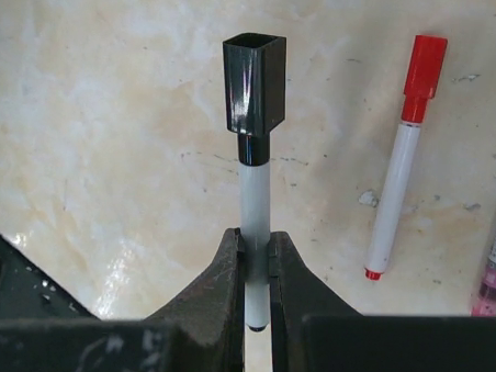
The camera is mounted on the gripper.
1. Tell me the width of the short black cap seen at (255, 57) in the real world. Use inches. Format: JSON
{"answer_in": 0.6}
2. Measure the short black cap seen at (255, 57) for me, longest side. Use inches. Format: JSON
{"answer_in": 1.0}
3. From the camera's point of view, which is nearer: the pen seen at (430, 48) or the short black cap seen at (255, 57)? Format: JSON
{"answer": "short black cap"}
